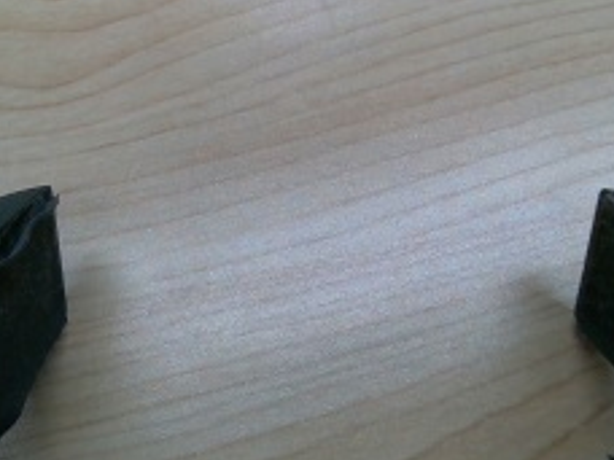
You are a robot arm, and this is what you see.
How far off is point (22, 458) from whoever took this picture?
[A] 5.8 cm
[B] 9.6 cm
[B]
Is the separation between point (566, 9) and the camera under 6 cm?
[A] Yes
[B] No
[B]
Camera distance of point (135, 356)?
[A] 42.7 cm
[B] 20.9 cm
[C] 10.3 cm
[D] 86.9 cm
[C]
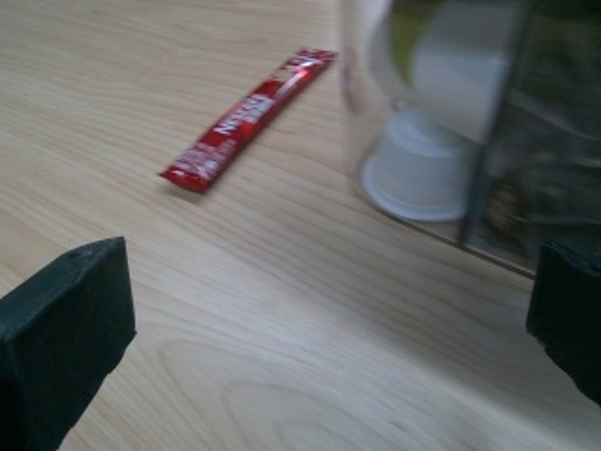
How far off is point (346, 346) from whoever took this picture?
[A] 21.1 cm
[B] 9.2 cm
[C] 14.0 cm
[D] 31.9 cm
[C]
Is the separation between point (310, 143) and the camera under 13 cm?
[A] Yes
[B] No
[B]
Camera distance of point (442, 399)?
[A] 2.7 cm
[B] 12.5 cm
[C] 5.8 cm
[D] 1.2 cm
[B]
